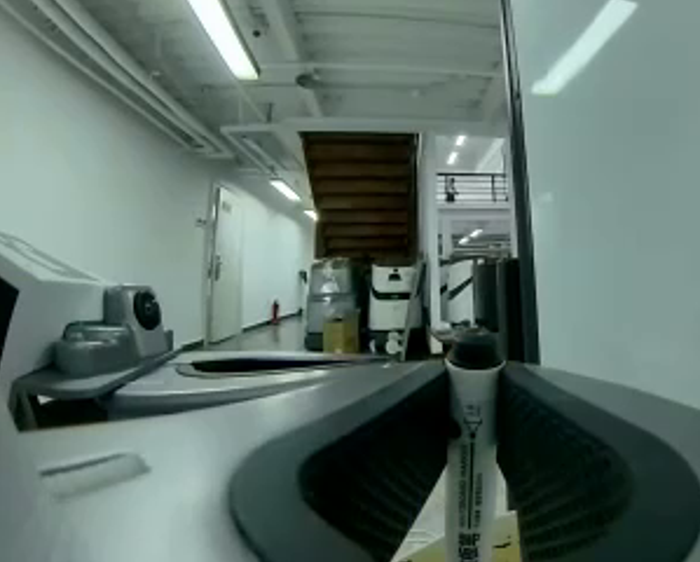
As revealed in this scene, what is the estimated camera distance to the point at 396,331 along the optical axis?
3473mm

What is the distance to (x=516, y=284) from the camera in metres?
0.22

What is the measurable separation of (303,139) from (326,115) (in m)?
0.41

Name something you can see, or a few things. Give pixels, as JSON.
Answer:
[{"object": "black-capped marker", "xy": [469, 502]}]

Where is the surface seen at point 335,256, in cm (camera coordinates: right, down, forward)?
(-16.4, -27.6, 418.9)

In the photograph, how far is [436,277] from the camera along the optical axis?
3.10 meters

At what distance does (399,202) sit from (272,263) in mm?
1803

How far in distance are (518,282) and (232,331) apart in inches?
183.44

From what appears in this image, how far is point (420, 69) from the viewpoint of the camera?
7.317ft

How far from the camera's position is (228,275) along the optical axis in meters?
4.46

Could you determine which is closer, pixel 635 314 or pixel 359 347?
pixel 635 314

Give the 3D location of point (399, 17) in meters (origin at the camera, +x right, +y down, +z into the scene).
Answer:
(0.201, -1.653, 1.871)

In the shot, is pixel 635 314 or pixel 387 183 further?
pixel 387 183

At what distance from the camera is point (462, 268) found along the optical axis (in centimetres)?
323.6

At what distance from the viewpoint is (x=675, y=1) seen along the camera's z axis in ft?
0.17

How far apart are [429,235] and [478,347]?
308.8 centimetres

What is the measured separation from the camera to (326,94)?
9.599 ft

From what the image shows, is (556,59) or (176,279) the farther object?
(176,279)
